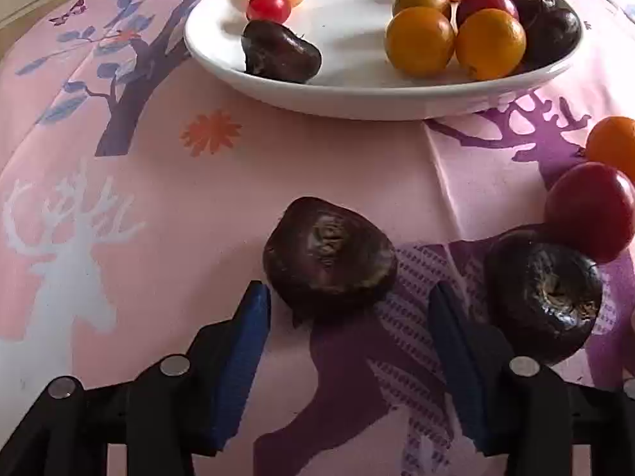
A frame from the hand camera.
If x were measured rightward from the left edge, which of the yellow fruit near (419, 36) and the image centre would have the higher x, the centre or the object?
The object.

If you stuck a marker halfway between the yellow fruit near (419, 36) and the red cherry tomato near (273, 6), which side of the marker would the red cherry tomato near (273, 6) be on, left or right?
Left.

